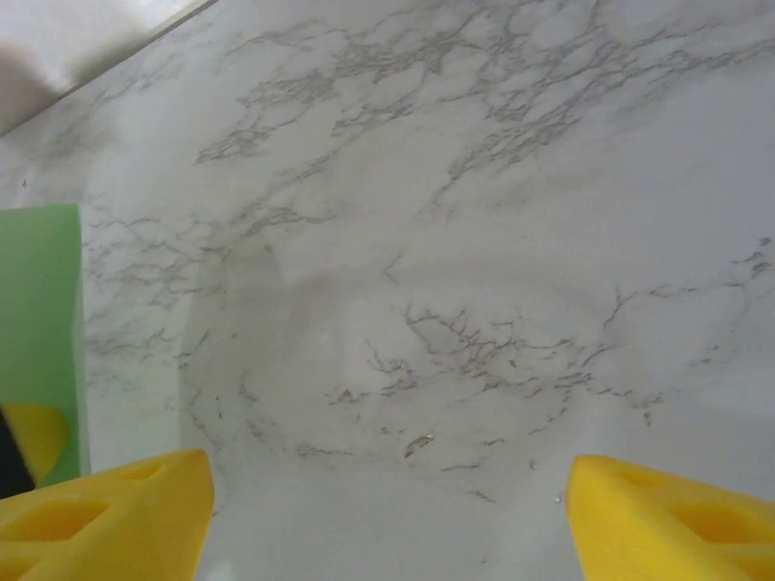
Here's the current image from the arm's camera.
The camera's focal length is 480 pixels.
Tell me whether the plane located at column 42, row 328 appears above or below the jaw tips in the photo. above
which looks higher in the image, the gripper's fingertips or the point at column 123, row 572 the gripper's fingertips
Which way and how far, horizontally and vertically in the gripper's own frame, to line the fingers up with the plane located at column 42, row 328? 0.159 m left, then 0.033 m down
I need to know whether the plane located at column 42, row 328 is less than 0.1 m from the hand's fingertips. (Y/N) N
